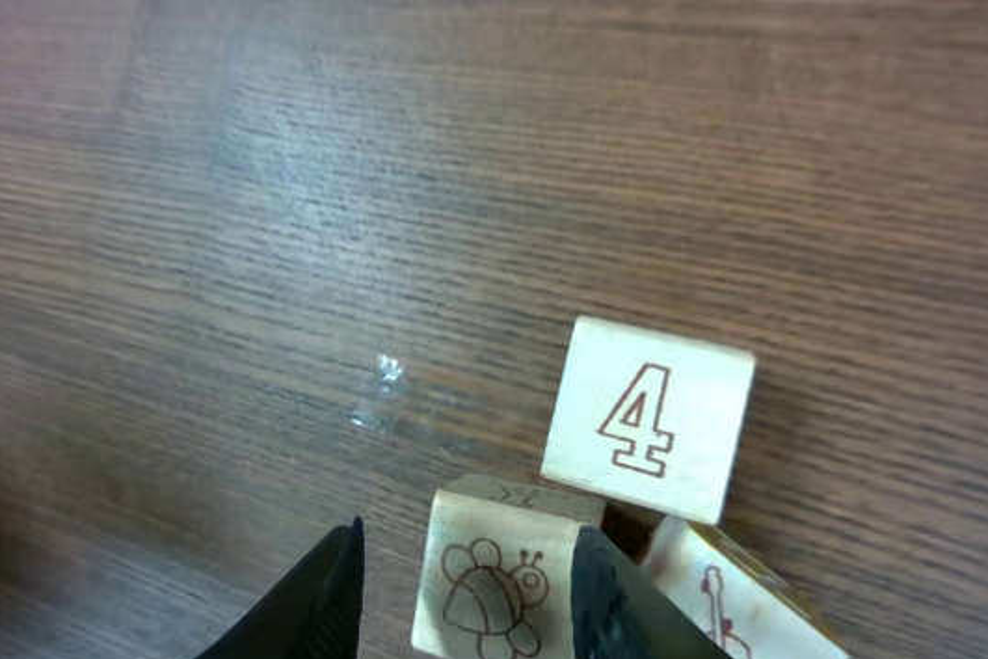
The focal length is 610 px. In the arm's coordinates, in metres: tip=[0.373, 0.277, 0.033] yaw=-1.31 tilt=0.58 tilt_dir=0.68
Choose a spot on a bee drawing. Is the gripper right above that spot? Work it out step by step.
Bee drawing: at (492, 594)
Spot straight below the gripper: (484, 536)
Gap right in the image: about 0.002 m
Gap up in the image: about -0.010 m
Image right, in the arm's axes = (cos(yaw), sin(yaw)) = (cos(-1.31), sin(-1.31)) = (0.258, -0.966)
Image up, in the arm's axes = (-sin(yaw), cos(yaw)) = (0.966, 0.258)
Move = gap right * image right + gap up * image up = 0.002 * (0.258, -0.966) + (-0.010) * (0.966, 0.258) = (-0.009, -0.005) m
New position = tip + move = (0.373, 0.277) + (-0.009, -0.005) = (0.364, 0.272) m
Distance to move = sqrt((-0.009)^2 + (-0.005)^2) = 0.010 m
Lined up (within 0.02 m)? 0.010 < 0.02, so yes
